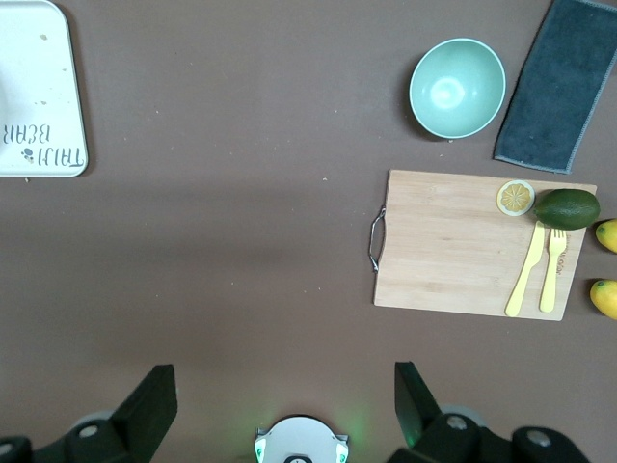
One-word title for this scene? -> Kitchenware
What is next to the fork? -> A yellow knife
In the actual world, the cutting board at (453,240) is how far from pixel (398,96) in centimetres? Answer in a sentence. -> That's roughly 25.0 cm.
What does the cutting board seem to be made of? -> It seems to be made of wood.
